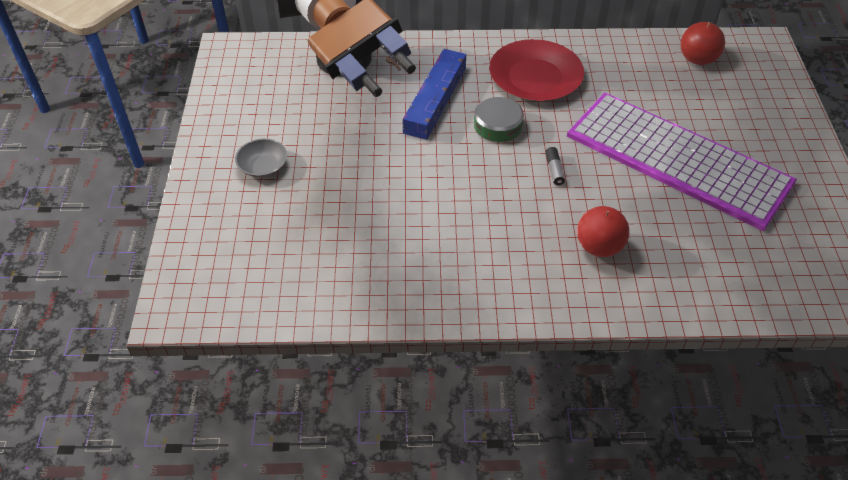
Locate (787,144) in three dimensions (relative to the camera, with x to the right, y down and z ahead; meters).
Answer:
(0.624, -0.164, 1.460)

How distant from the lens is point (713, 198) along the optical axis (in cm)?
136.2

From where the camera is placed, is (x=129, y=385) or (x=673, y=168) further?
(x=129, y=385)

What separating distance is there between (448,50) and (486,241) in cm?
43.1

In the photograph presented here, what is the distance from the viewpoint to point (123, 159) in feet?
7.502

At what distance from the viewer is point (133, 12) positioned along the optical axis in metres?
2.514

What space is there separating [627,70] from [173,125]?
133.4cm

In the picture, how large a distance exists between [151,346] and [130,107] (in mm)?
1396

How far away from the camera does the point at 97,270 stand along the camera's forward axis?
2.049 meters

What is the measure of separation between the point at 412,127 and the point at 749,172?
563 mm

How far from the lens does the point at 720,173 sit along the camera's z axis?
4.569ft

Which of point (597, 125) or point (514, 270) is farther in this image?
point (597, 125)

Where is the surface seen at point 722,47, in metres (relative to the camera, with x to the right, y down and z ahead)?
(0.545, -0.352, 1.553)

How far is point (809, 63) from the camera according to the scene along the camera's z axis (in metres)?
2.537

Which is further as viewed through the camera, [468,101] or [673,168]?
[468,101]

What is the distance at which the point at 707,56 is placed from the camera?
5.090ft

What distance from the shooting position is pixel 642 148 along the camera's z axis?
4.691 feet
